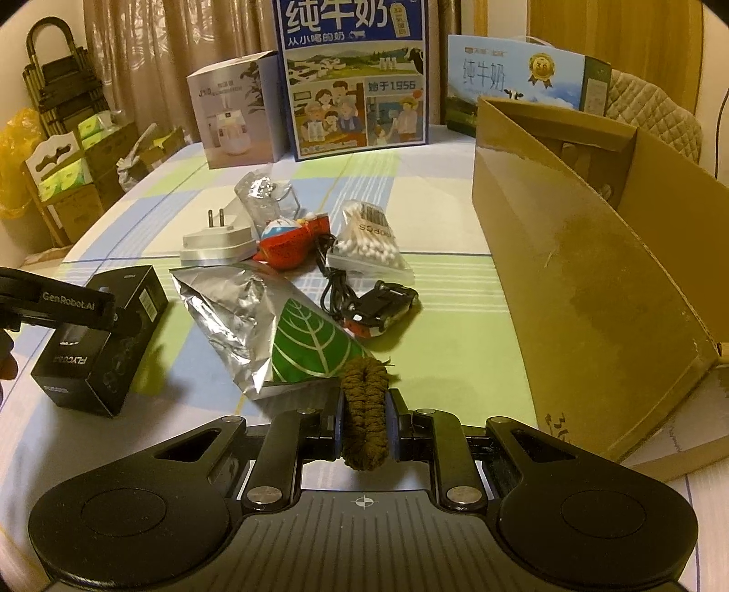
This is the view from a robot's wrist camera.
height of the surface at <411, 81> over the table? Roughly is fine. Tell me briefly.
Its height is 5 inches.
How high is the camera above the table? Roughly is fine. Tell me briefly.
It's 7 inches up.
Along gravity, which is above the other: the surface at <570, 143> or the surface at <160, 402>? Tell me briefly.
The surface at <570, 143> is higher.
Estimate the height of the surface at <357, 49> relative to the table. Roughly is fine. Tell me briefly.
Its height is 7 inches.
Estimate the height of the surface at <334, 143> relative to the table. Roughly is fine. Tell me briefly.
It's 1 inch up.
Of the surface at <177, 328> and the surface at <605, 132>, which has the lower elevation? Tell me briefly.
The surface at <177, 328> is lower.
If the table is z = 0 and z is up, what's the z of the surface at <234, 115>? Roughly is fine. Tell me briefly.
It's 4 inches up.
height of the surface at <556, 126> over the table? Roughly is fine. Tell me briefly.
It's 4 inches up.
